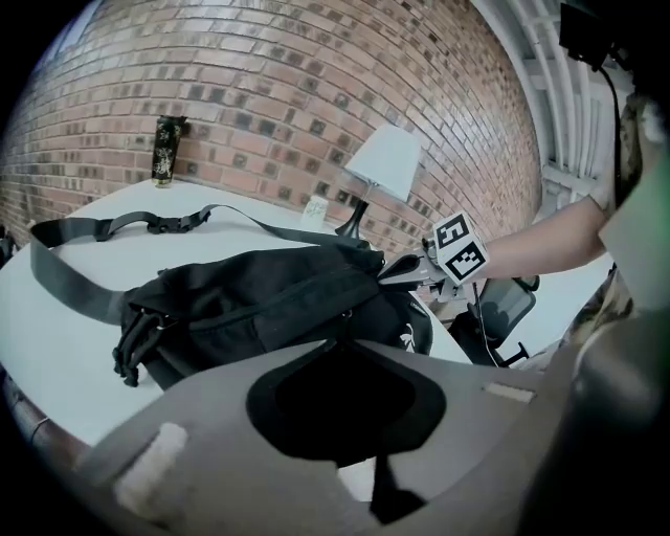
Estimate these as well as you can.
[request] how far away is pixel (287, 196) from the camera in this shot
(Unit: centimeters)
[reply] 50.9 centimeters
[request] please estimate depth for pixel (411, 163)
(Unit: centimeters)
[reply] 38.6 centimeters
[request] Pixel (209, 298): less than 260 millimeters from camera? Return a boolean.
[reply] true
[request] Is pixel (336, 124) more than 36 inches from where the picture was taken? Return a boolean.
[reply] false
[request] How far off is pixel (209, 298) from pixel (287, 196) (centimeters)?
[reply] 48.7 centimeters
